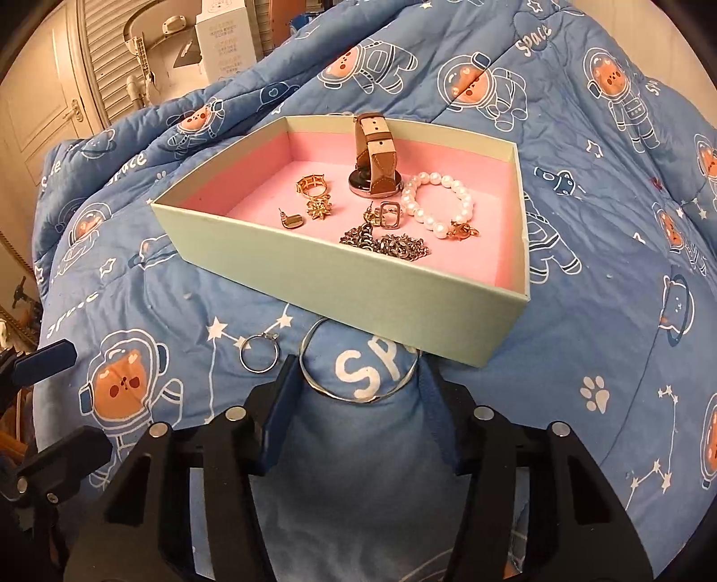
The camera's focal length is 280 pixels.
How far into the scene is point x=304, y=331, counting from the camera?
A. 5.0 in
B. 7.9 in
A.
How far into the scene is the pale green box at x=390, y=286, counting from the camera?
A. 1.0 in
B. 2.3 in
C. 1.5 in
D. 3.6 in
D.
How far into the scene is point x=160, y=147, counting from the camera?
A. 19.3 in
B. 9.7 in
B.
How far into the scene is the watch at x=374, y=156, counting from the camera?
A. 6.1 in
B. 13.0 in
A.
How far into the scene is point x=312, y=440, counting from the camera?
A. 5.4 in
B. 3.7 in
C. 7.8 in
B.
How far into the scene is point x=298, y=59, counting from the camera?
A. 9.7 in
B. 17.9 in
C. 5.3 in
A.
